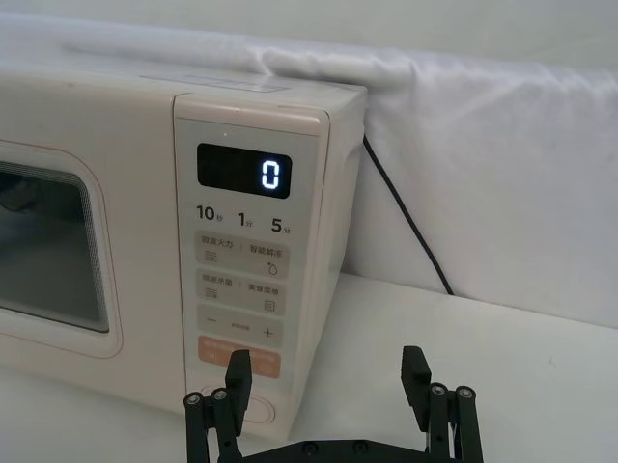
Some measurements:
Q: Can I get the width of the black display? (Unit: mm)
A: About 23 millimeters.
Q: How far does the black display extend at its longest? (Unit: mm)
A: About 53 millimeters, I think.
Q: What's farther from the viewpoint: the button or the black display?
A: the button
